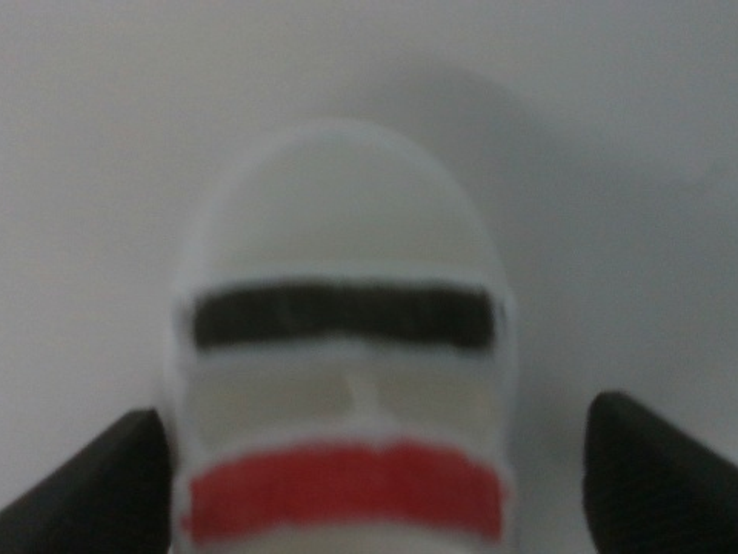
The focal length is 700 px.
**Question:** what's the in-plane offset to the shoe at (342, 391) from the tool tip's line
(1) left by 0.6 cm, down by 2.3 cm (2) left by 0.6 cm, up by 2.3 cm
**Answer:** (2)

